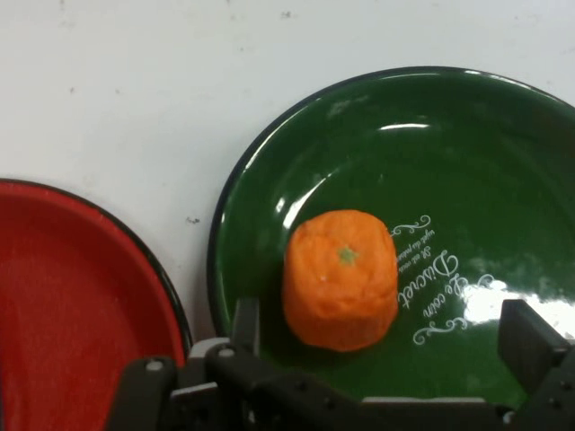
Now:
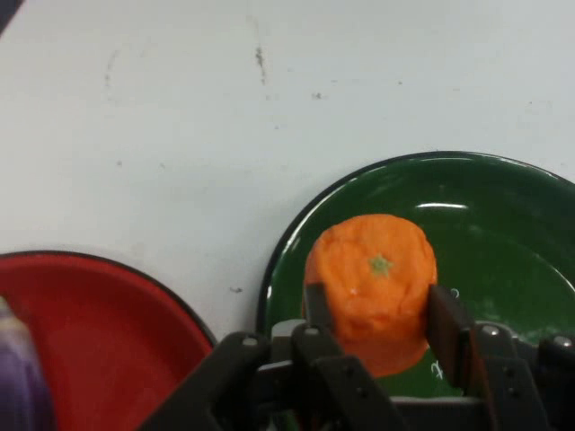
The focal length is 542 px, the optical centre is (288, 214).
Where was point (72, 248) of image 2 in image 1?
[20, 179]
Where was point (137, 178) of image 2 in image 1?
[90, 105]
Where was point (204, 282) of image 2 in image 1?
[159, 213]
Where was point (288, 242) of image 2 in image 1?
[244, 167]
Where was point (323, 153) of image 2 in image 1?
[291, 75]
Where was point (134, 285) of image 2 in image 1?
[76, 212]
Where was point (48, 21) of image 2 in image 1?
out of view
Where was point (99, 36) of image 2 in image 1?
out of view
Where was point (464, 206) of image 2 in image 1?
[439, 128]
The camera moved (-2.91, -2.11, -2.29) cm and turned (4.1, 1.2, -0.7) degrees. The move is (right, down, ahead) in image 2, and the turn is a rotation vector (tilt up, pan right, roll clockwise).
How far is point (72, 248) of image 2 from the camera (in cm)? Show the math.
Same point in image 1: (20, 179)
Lens distortion: small
With the camera's turn undone = (20, 179) rotated by (-4.1, -1.2, 0.7) degrees = (7, 214)
Shift in x = 7 - 72 = -65 px
Pixels from centre = 7 - 288 = -281 px
Depth = (focal length * move right - pixels from centre * move ahead) / shift = (542 * (-2.91) - (-281) * (-2.29)) / (-65) = (-1577.22 - 643.49) / (-65) = -2220.71 / (-65) = 34.2 cm
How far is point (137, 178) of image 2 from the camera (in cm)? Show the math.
Same point in image 1: (90, 105)
Lens distortion: small
With the camera's turn undone = (90, 105) rotated by (-4.1, -1.2, 0.7) degrees = (81, 142)
Shift in x = 81 - 137 = -56 px
Pixels from centre = 81 - 288 = -207 px
Depth = (focal length * move right - pixels from centre * move ahead) / shift = (542 * (-2.91) - (-207) * (-2.29)) / (-56) = (-1577.22 - 474.03) / (-56) = -2051.25 / (-56) = 36.6 cm
